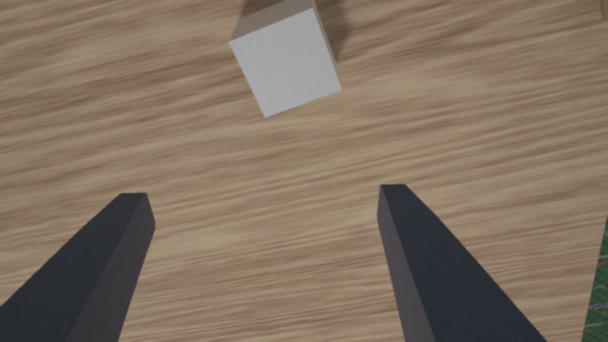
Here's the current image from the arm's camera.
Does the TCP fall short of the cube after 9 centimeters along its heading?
Yep.
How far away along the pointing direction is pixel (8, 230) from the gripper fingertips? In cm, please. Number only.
19
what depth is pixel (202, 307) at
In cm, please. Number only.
43
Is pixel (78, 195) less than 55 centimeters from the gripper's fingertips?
Yep.
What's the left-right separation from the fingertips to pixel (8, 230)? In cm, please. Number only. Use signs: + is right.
-24
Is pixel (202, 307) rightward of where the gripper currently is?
Nope.
